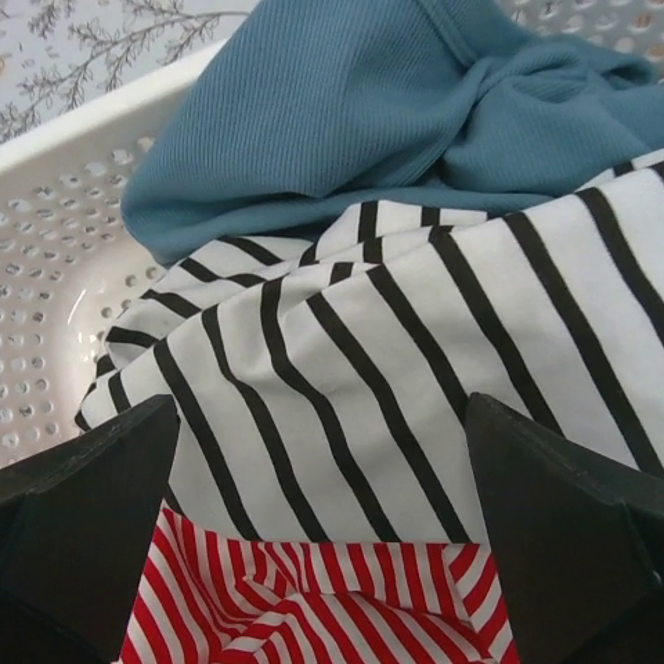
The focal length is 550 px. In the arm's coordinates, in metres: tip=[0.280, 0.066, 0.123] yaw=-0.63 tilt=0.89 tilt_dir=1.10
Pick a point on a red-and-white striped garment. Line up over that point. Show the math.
Red-and-white striped garment: pixel (224, 601)
Where the gripper would land: (321, 407)
Gap right in the picture: about -0.047 m
Gap up in the picture: about -0.081 m
Picture right, in the arm's axes = (cos(yaw), sin(yaw)) = (cos(-0.63), sin(-0.63)) = (0.808, -0.589)
Picture up, in the arm's axes = (-sin(yaw), cos(yaw)) = (0.589, 0.808)
Move = gap right * picture right + gap up * picture up = -0.047 * (0.808, -0.589) + (-0.081) * (0.589, 0.808) = (-0.086, -0.038) m
New position = tip + move = (0.280, 0.066) + (-0.086, -0.038) = (0.194, 0.028) m
Distance to move = sqrt((-0.086)^2 + (-0.038)^2) = 0.094 m
Lined up before moving (within 0.02 m)? 0.094 >= 0.02, so no
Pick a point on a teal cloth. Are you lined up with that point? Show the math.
Teal cloth: pixel (335, 104)
Where the gripper would land: (321, 407)
Gap right in the picture: about 0.001 m
Gap up in the picture: about 0.090 m
Picture right, in the arm's axes = (cos(yaw), sin(yaw)) = (cos(-0.63), sin(-0.63)) = (0.808, -0.589)
Picture up, in the arm's axes = (-sin(yaw), cos(yaw)) = (0.589, 0.808)
Move = gap right * picture right + gap up * picture up = 0.001 * (0.808, -0.589) + 0.090 * (0.589, 0.808) = (0.054, 0.072) m
New position = tip + move = (0.280, 0.066) + (0.054, 0.072) = (0.334, 0.138) m
Distance to move = sqrt(0.054^2 + 0.072^2) = 0.090 m
Lined up (within 0.02 m)? 0.090 >= 0.02, so no
